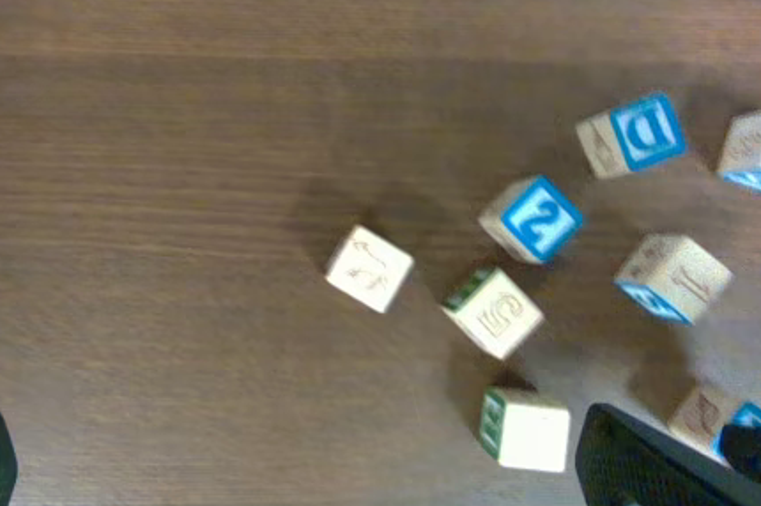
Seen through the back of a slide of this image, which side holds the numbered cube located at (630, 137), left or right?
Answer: left
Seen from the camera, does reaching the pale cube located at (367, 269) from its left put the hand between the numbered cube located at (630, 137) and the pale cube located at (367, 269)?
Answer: no
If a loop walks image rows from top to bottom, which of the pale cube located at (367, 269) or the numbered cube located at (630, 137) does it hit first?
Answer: the numbered cube
